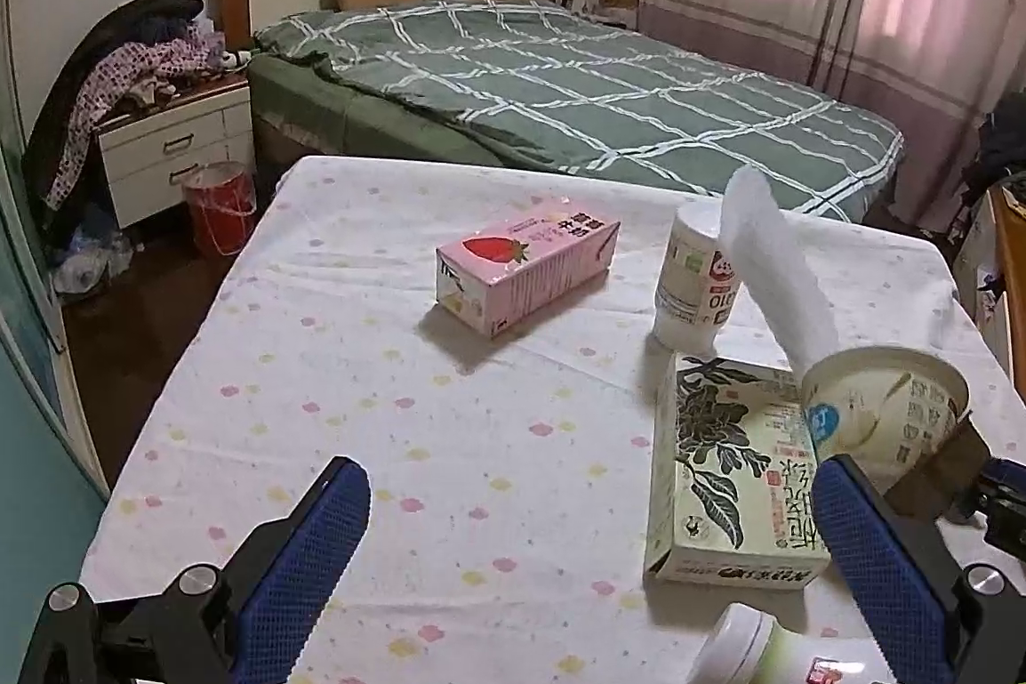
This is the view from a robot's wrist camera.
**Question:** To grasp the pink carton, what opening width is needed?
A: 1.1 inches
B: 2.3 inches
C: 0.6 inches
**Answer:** B: 2.3 inches

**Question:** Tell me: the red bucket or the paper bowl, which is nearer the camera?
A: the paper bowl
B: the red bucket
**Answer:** A: the paper bowl

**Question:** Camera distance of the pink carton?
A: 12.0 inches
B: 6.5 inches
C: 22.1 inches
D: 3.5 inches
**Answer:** A: 12.0 inches

